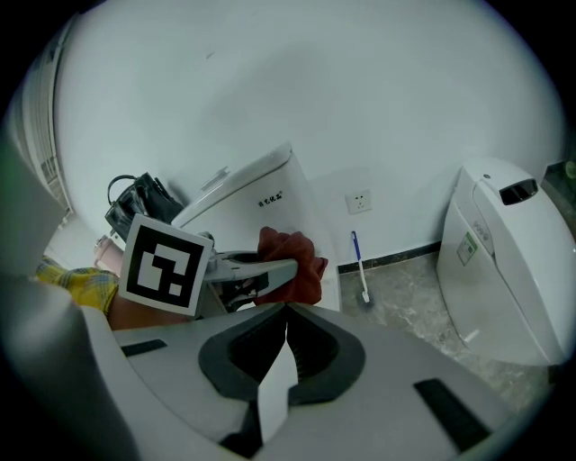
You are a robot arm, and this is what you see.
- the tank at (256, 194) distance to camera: 21.7 cm
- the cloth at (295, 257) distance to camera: 18.9 cm
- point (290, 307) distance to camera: 9.5 cm
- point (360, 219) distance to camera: 46.9 cm
